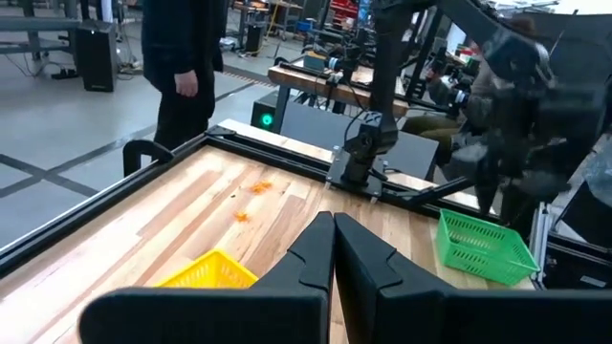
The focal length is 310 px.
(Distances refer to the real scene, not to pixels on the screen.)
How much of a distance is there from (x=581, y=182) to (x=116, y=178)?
3.429 metres

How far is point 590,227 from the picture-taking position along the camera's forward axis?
2.271m

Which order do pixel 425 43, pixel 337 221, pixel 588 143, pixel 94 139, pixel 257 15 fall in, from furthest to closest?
pixel 257 15 > pixel 94 139 > pixel 425 43 > pixel 588 143 > pixel 337 221

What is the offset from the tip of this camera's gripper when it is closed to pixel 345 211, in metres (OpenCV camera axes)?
(0.067, 0.056, 0.521)

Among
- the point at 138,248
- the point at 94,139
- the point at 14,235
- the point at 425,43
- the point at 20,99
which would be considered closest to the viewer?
the point at 138,248

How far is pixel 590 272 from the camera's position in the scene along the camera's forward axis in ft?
2.092

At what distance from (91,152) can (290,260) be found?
8.421ft

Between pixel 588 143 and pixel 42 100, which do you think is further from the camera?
pixel 42 100

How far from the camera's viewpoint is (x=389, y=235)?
595 mm

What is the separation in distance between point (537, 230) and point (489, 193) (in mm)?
176

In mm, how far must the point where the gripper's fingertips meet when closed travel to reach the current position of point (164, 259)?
395

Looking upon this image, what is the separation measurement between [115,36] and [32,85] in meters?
0.867

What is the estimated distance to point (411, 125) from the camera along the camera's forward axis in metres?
1.812

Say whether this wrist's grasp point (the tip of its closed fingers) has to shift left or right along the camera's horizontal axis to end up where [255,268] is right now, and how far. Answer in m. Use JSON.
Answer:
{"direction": "left", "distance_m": 0.086}

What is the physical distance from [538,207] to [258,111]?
77.34 inches

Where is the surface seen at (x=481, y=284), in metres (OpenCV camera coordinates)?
(0.298, 0.189, 0.528)

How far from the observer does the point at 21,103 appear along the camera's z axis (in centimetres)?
251.0

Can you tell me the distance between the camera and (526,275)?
51.0 centimetres

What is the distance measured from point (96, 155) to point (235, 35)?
4.124 m

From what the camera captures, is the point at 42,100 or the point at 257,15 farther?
the point at 257,15

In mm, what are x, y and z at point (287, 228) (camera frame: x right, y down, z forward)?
(-36, 96, 546)

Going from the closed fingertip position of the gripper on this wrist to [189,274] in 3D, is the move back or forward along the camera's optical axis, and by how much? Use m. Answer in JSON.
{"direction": "forward", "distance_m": 0.251}

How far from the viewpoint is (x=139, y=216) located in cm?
49.1

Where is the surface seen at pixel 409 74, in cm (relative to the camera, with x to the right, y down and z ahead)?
(64.9, -64.1, 197.0)

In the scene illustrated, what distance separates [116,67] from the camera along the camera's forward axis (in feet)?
10.353

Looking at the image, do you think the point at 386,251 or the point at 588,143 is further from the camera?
the point at 588,143

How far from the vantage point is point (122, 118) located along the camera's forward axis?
8.848ft
